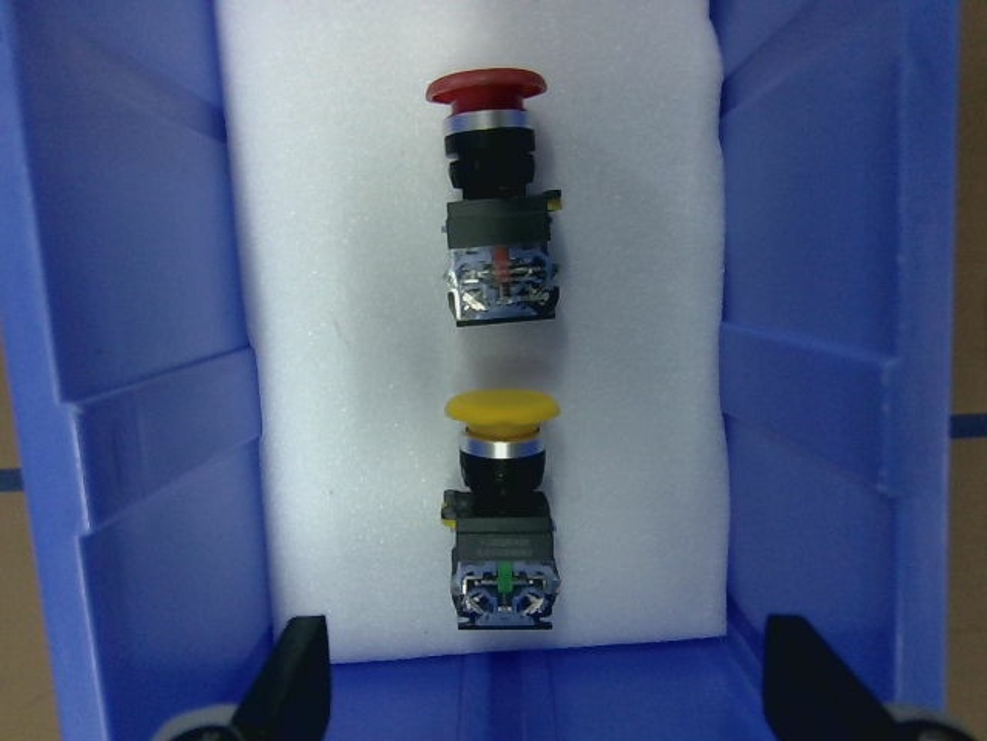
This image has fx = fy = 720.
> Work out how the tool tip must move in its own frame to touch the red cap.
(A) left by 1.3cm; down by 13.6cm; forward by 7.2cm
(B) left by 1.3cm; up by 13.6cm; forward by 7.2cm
(B) left by 1.3cm; up by 13.6cm; forward by 7.2cm
